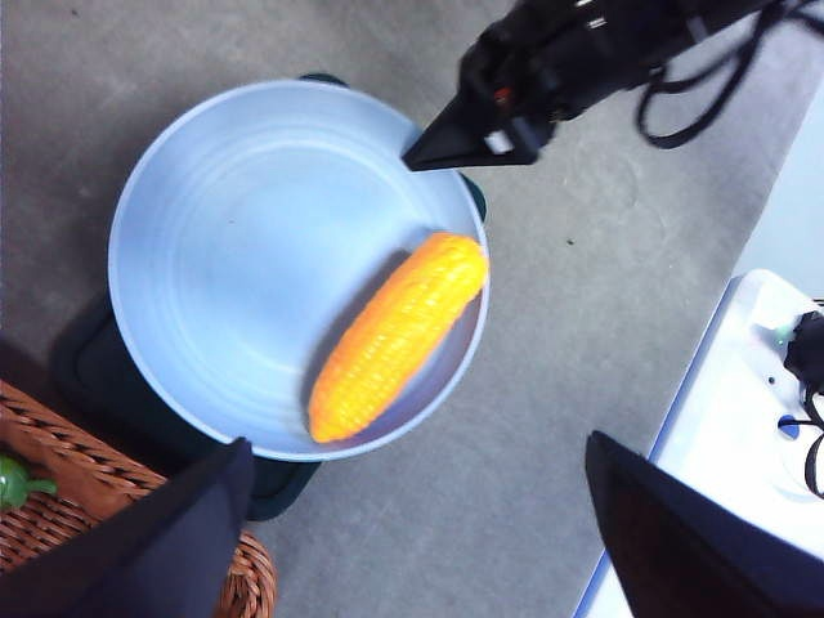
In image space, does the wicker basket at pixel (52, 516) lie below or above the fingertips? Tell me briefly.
In the image, the wicker basket at pixel (52, 516) is below the fingertips.
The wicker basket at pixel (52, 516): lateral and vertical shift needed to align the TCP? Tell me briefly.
Correction is 20cm left and 15cm down.
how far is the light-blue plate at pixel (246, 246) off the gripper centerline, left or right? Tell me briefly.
Around 11cm left.
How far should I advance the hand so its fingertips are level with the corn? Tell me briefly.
21cm along the approach axis.
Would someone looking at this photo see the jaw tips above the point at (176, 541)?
Yes.
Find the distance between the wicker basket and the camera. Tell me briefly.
Estimated at 32cm.
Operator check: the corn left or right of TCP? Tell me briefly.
Left for the corn.
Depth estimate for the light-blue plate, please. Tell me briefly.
37cm or so.
